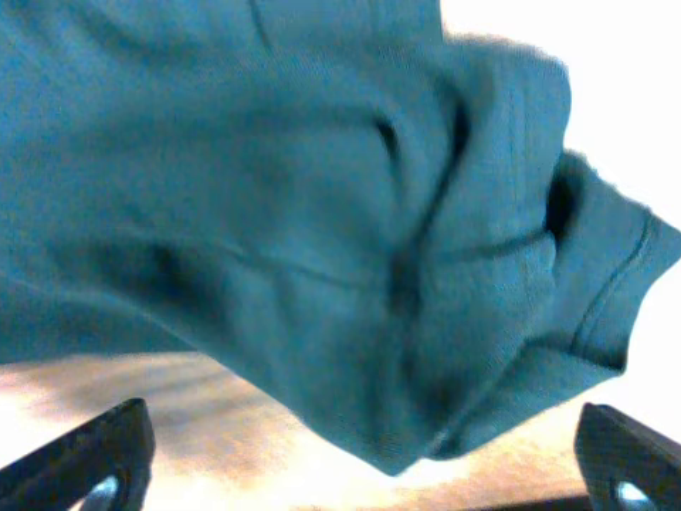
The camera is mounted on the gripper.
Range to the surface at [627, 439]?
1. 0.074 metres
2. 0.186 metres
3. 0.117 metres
1. 0.074 metres
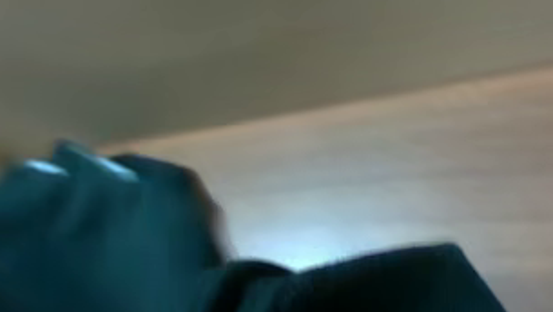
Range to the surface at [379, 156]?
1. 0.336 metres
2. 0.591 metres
2. 0.591 metres
